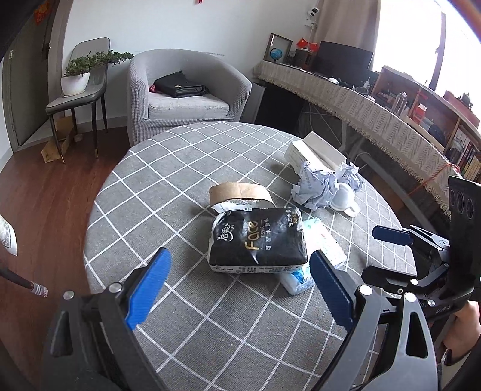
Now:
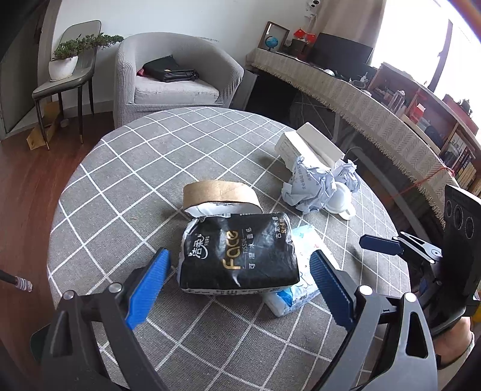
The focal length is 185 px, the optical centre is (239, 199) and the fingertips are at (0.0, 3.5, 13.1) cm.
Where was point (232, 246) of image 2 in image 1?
[253, 232]
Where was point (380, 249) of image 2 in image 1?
[390, 239]
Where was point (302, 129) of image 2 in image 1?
[307, 138]
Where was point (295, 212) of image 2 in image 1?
[304, 210]
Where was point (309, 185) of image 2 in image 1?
[314, 185]
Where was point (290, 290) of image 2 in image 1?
[301, 269]
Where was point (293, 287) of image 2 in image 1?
[304, 267]
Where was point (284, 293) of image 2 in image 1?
[296, 272]
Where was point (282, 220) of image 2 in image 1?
[294, 212]
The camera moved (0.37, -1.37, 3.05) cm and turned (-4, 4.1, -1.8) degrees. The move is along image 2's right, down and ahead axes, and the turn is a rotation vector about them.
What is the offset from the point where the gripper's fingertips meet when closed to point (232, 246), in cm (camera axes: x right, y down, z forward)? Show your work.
Same point in image 1: (253, 232)
Lens distortion: small
Corrected for the turn = (253, 232) rotated by (4, -4.1, 1.8) degrees = (239, 219)
Shift in y = 219 - 246 = -27 px
Pixels from centre = 219 - 199 = 20 px
Depth = (focal length * move down - pixels from centre * move ahead) / shift = (185 * (-1.37) - 20 * 3.05) / (-27) = (-253.45 - 61) / (-27) = -314.45 / (-27) = 11.6 cm
Right of the camera = (x - centre x) * depth / focal length = (232 - 239) * 11.6 / 185 = -0.4 cm
Down from the camera = (y - centre y) * depth / focal length = (246 - 199) * 11.6 / 185 = 2.9 cm
From the fingertips = (right, down, depth) - fingertips = (-0.4, 2.9, 11.6) - (0.0, 3.5, 13.1) = (-0.4, -0.6, -1.5) cm
Would the fingertips close on that exact spot? yes
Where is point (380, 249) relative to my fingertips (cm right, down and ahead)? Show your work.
Same point in image 1: (390, 239)
Lens distortion: too large to triangulate
Depth by eye ≈ 16.4 cm
Right of the camera ≈ 16.5 cm
Down from the camera ≈ 5.8 cm
From the fingertips = (right, down, depth) - fingertips = (16.5, 5.8, 16.4) - (0.0, 3.5, 13.1) = (16.5, 2.3, 3.3) cm
Would the fingertips close on that exact spot? no
